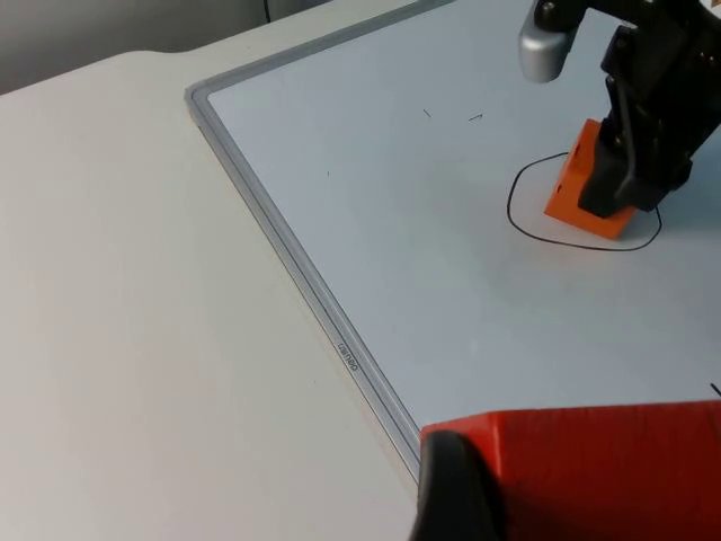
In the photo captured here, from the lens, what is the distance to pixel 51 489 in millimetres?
403

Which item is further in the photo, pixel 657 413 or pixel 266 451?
pixel 266 451

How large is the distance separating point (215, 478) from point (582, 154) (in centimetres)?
30.2

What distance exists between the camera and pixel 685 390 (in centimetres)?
42.4

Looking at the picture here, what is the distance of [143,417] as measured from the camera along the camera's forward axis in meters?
0.427

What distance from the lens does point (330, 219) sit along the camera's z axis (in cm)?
50.7

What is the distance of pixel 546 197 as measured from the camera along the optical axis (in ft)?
1.680

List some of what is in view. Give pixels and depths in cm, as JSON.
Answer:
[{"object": "red cube", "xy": [597, 473], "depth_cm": 11.2}]

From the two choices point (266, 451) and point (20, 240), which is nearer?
point (266, 451)

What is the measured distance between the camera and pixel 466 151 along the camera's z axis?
541 mm

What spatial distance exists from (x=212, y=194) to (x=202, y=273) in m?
0.073

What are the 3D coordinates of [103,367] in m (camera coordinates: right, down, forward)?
(-0.167, 0.054, 0.446)

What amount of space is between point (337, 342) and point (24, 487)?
0.663 ft

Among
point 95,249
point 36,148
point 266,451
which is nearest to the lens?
point 266,451

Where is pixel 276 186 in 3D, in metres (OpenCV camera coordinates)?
(-0.067, -0.074, 0.528)

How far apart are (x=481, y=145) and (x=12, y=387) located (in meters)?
0.373

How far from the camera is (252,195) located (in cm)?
52.4

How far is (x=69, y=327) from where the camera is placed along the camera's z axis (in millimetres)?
464
